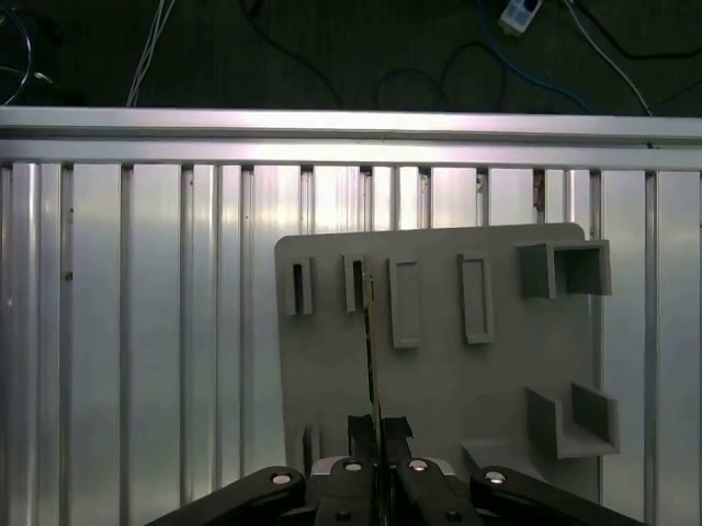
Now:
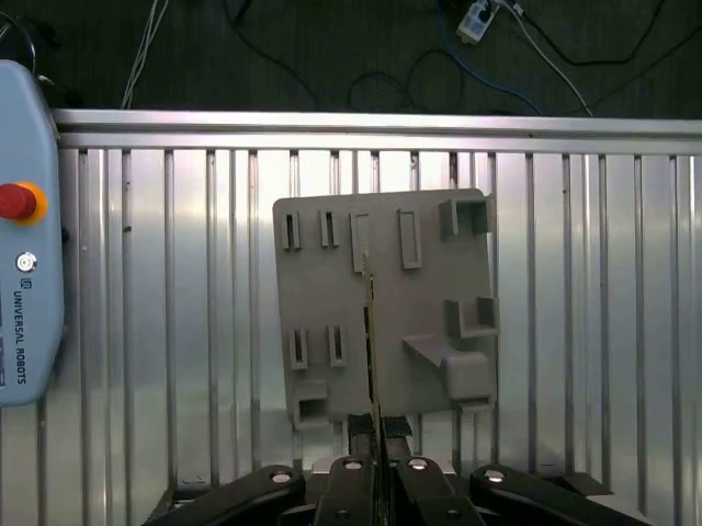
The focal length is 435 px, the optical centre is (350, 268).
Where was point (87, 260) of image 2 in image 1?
[11, 320]
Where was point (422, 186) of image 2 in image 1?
[493, 218]
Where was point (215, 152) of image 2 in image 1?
[194, 168]
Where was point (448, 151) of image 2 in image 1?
[531, 168]
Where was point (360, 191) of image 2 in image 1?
[403, 225]
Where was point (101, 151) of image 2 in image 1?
[32, 166]
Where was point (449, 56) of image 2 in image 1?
[488, 50]
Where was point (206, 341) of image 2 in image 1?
[177, 440]
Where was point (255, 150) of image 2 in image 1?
[250, 165]
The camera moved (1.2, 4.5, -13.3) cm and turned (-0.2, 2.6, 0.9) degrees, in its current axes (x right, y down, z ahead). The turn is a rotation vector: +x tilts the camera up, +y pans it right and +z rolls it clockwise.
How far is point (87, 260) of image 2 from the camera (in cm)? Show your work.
In image 1: (11, 320)
Lens distortion: small
Without the rotation = (11, 320) rotated by (0.2, -2.6, -0.9) degrees = (-21, 326)
Parallax in x = -21 - 87 = -108 px
Pixels from centre = -21 - 350 = -371 px
Depth = (focal length * move right - pixels from centre * move ahead) / parallax = (435 * 1.2 - (-371) * (-13.3)) / (-108) = (522 - 4934.3) / (-108) = -4412.3 / (-108) = 40.9 cm
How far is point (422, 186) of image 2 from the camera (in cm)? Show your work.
In image 1: (493, 218)
Lens distortion: small
Without the rotation = (493, 218) rotated by (0.2, -2.6, -0.9) degrees = (471, 215)
Parallax in x = 471 - 422 = 49 px
Pixels from centre = 471 - 350 = 121 px
Depth = (focal length * move right - pixels from centre * move ahead) / parallax = (435 * 1.2 - 121 * (-13.3)) / 49 = (522 - (-1609.3)) / 49 = 2131.3 / 49 = 43.5 cm
